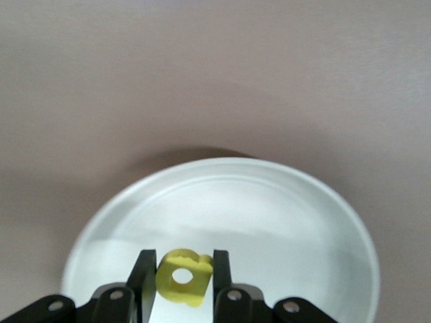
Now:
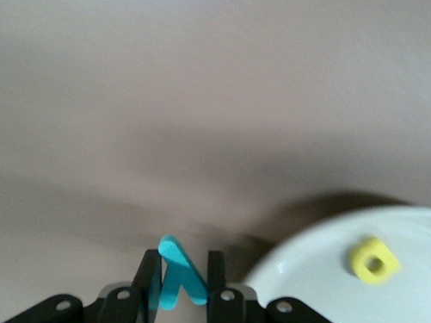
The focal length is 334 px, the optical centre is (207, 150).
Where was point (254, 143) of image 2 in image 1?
[95, 98]
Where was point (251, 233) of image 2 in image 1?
[101, 189]
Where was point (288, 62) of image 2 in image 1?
[121, 16]
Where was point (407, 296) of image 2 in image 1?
[258, 250]
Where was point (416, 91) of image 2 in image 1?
[251, 47]
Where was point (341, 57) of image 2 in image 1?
[173, 12]
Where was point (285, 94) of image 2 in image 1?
[121, 49]
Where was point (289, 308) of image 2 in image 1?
on the gripper
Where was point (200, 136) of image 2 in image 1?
[40, 91]
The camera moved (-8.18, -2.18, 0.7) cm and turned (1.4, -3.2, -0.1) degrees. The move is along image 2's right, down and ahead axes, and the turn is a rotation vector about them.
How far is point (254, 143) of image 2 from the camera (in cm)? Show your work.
Match in image 1: (95, 98)
Lens distortion: small
Without the rotation = (95, 98) rotated by (-1.4, 3.2, 0.1) degrees = (116, 107)
Parallax in x = 116 - 254 = -138 px
Pixels from centre = 116 - 207 = -91 px
Depth = (focal length * move right - pixels from centre * move ahead) / parallax = (334 * (-8.18) - (-91) * 0.7) / (-138) = (-2732.12 - (-63.7)) / (-138) = -2668.42 / (-138) = 19.3 cm
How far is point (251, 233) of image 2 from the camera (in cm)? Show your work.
Match in image 1: (101, 189)
Lens distortion: small
Without the rotation = (101, 189) rotated by (-1.4, 3.2, 0.1) degrees = (121, 196)
Parallax in x = 121 - 251 = -130 px
Pixels from centre = 121 - 207 = -86 px
Depth = (focal length * move right - pixels from centre * move ahead) / parallax = (334 * (-8.18) - (-86) * 0.7) / (-130) = (-2732.12 - (-60.2)) / (-130) = -2671.92 / (-130) = 20.6 cm
